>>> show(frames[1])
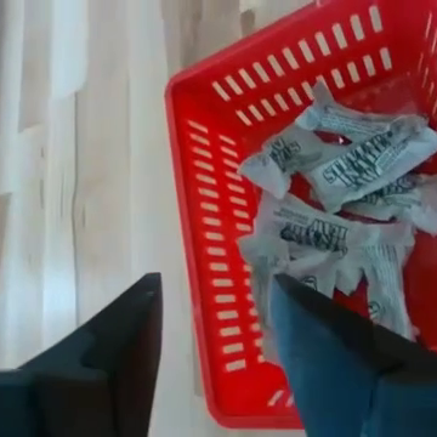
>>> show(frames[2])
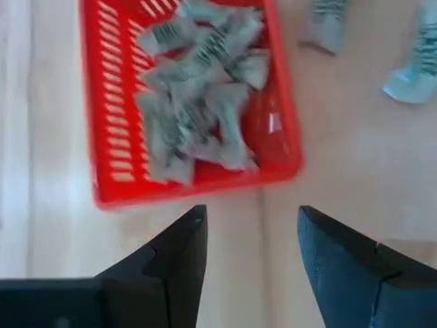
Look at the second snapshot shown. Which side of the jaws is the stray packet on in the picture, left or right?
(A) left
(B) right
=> (B)
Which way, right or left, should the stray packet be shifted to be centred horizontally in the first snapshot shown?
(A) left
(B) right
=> (A)
